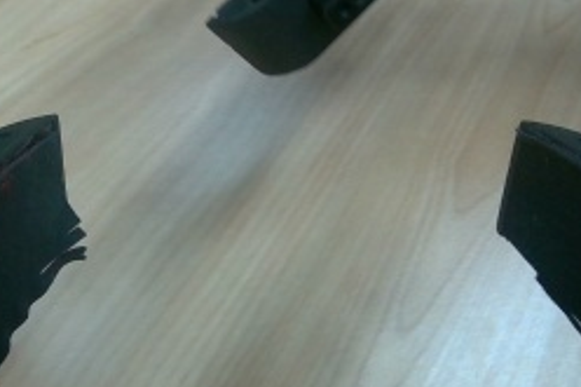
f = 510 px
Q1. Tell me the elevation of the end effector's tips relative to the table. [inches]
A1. 4.0 inches

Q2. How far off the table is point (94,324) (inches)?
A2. 0.0 inches

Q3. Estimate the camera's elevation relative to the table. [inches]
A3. 7.9 inches

